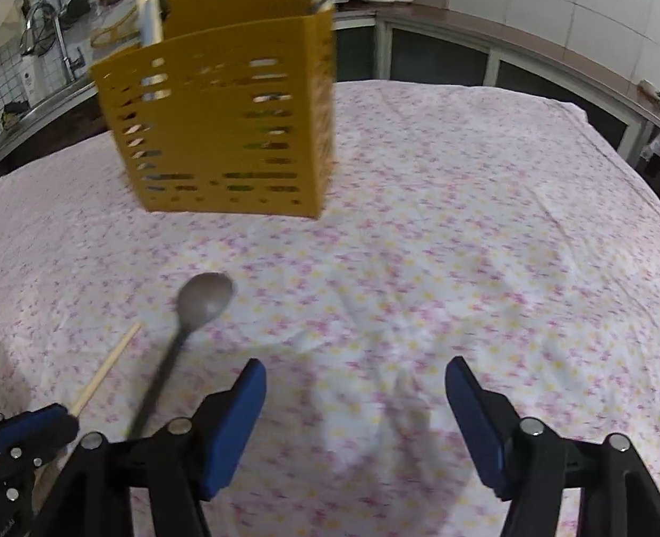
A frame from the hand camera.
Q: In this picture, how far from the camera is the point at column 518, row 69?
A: 75.4 centimeters
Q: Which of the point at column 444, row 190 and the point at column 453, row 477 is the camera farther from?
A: the point at column 444, row 190
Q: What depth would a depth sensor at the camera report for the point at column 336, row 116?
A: 31.6 centimeters
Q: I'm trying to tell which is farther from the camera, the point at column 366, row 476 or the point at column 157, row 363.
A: the point at column 157, row 363
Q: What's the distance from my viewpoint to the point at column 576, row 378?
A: 13.3 centimeters
